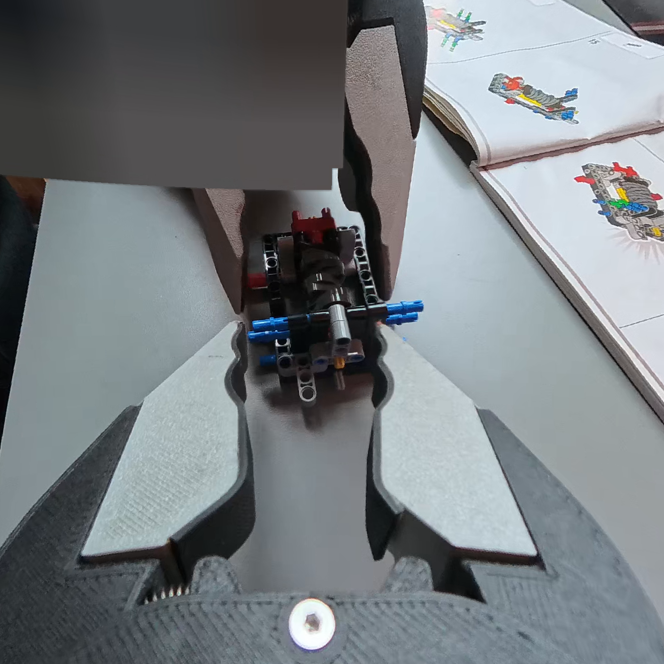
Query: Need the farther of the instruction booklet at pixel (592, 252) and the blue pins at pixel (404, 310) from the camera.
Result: The instruction booklet is the farther one.
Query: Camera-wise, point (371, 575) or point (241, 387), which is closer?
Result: Should be point (241, 387).
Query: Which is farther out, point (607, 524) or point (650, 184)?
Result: Looks like point (650, 184).
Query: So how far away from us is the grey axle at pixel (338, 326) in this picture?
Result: The depth is 15.3 centimeters.
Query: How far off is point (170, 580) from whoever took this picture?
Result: 5.9 centimeters or so.
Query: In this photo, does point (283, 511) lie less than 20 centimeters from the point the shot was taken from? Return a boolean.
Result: True
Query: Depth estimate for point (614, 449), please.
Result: 17.1 centimeters or so.
